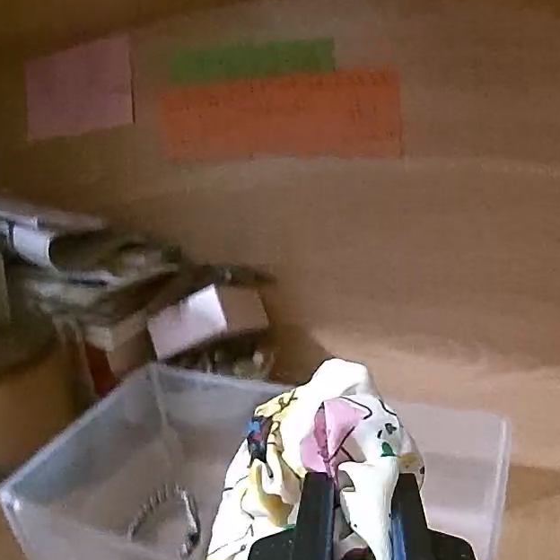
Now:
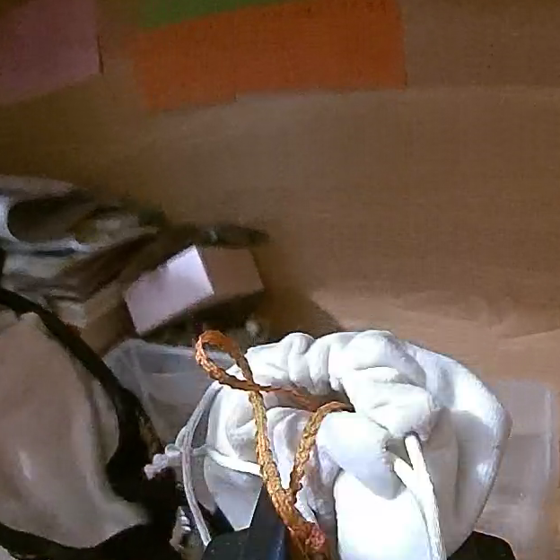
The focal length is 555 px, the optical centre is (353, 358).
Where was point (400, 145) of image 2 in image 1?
[393, 206]
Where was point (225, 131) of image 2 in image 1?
[242, 184]
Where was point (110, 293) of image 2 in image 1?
[136, 322]
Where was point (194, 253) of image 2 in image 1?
[212, 291]
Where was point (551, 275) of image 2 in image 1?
[520, 323]
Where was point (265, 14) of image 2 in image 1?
[281, 83]
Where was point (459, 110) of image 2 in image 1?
[445, 178]
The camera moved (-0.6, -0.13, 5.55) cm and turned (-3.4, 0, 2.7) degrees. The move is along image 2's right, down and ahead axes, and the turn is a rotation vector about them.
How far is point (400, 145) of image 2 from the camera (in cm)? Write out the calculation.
Match in image 1: (393, 206)
Lens distortion: too large to triangulate
Depth by eye ≈ 32.9 cm
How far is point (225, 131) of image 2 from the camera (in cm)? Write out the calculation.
Match in image 1: (242, 184)
Lens distortion: too large to triangulate
Depth by eye ≈ 35.8 cm
